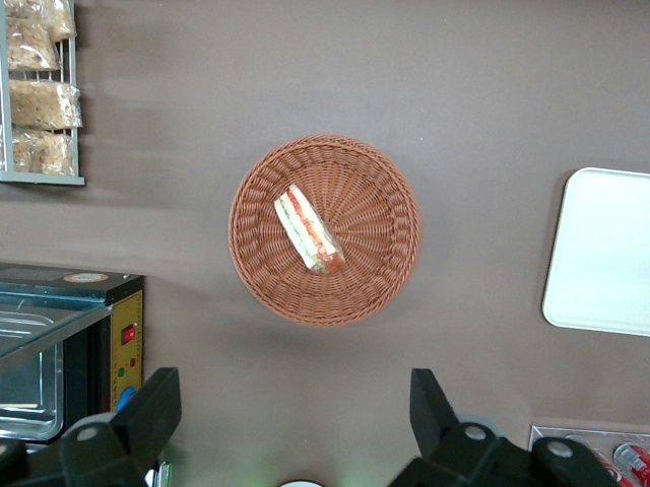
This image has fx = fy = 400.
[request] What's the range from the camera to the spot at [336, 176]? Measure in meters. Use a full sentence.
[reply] Along the camera's viewing axis, the spot at [336, 176] is 0.629 m out.
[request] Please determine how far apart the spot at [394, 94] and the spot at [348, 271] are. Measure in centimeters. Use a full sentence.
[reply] Taking depth into account, the spot at [394, 94] and the spot at [348, 271] are 29.2 cm apart.
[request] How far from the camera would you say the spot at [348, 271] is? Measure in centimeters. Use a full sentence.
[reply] The spot at [348, 271] sits 64.9 cm from the camera.
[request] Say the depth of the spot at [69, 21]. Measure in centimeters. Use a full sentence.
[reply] Looking through the camera, the spot at [69, 21] is about 59.4 cm away.
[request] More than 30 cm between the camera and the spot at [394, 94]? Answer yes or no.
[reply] Yes
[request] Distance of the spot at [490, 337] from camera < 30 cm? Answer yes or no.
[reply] No
